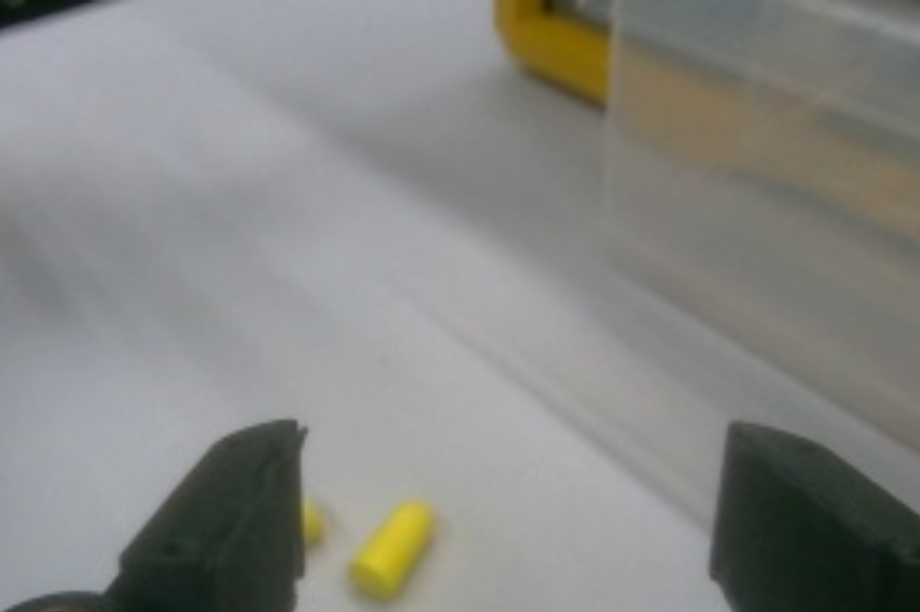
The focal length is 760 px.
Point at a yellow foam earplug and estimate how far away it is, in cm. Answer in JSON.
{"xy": [383, 568], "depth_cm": 16.9}
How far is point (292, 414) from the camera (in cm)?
21.7
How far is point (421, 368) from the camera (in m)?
0.226
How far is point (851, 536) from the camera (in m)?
0.072
